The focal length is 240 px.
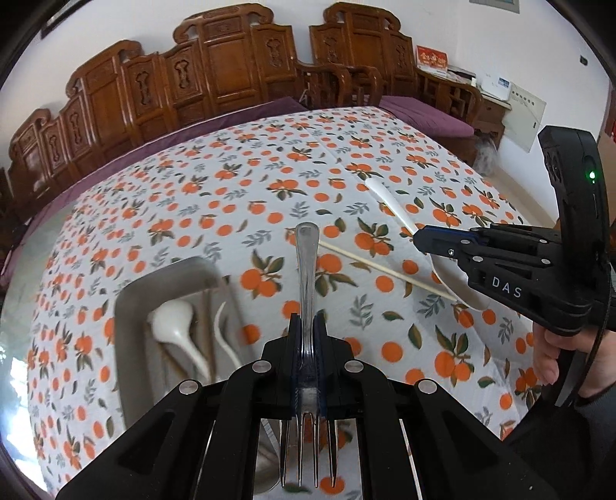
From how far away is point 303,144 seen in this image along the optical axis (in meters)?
0.448

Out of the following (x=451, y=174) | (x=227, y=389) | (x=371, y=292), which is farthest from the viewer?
(x=451, y=174)

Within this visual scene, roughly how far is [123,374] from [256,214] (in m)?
0.259

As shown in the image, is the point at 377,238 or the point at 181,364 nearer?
the point at 181,364

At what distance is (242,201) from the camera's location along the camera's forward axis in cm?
33.8

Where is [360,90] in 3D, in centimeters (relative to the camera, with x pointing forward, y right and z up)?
(74.4, 21.1, 67.8)

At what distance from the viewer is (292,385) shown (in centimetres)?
7.5

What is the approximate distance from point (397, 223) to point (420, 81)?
57.69 inches

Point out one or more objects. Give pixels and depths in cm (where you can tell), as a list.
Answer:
- white spoon [173,327]: 19.9 cm
- chopstick [385,269]: 25.3 cm
- grey tray [124,304]: 18.7 cm
- metal fork [306,265]

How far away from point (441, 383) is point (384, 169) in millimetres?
349

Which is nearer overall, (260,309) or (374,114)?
(260,309)

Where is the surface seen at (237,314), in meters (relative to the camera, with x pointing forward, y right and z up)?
(0.230, -0.072, -0.054)

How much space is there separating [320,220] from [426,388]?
0.262m

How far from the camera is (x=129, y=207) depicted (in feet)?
1.192

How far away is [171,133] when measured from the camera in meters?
0.908

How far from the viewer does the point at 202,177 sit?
39.4cm

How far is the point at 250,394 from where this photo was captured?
0.065 meters

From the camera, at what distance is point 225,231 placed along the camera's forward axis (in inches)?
11.89
